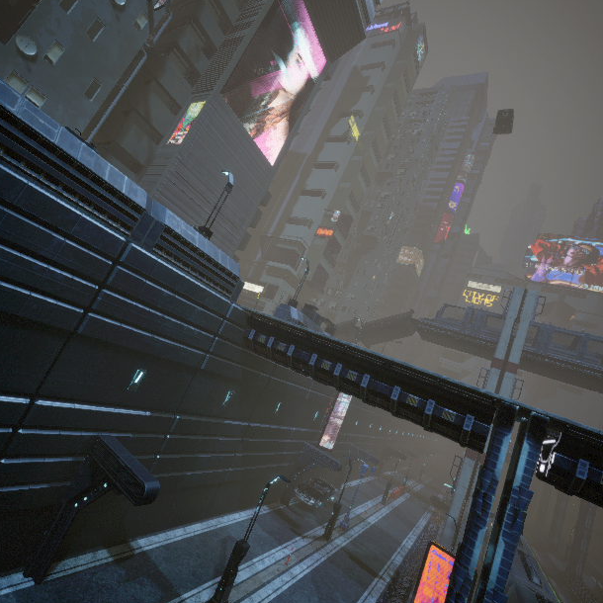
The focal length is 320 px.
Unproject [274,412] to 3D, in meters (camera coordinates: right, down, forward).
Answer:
(-1.91, 7.84, 22.44)

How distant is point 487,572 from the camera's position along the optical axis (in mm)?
11482

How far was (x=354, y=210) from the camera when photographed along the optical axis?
59548 mm

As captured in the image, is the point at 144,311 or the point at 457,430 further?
the point at 144,311

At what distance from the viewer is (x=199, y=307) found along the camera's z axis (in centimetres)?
1471

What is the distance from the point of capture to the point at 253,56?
43.2m

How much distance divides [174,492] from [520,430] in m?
16.5

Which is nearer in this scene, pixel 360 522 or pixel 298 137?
pixel 360 522

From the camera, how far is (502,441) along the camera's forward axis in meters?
10.6

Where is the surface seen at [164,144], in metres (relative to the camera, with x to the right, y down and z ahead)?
(-10.92, -12.52, 25.20)

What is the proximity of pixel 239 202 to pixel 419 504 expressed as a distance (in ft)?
153

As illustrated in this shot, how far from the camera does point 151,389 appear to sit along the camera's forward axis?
13.9m

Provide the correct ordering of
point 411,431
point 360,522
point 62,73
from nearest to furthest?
point 62,73 < point 360,522 < point 411,431

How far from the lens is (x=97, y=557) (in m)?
13.2

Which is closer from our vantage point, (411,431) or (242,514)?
(242,514)

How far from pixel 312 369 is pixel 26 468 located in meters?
10.8

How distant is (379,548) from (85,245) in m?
29.5

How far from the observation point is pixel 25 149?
8.96m

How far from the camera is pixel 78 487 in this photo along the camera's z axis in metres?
11.6

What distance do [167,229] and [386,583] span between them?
25.2m

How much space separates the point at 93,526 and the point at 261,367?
33.7 ft

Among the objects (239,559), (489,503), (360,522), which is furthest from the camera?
(360,522)

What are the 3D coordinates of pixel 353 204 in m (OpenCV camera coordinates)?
(9.64, -18.07, 58.39)
